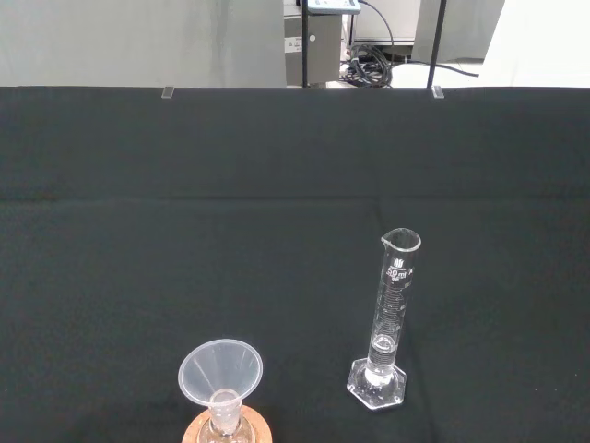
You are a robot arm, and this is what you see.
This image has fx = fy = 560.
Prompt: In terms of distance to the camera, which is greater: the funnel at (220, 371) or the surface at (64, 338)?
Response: That's the surface at (64, 338).

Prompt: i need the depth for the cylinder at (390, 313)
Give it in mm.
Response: Close to 489 millimetres.

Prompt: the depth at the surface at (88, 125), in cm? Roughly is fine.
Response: It's about 94 centimetres away.

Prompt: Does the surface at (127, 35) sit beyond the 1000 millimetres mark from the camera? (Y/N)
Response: Y

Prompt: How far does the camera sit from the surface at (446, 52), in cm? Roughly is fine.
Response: Approximately 224 centimetres.

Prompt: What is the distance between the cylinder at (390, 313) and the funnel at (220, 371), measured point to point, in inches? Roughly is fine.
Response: ~6 inches

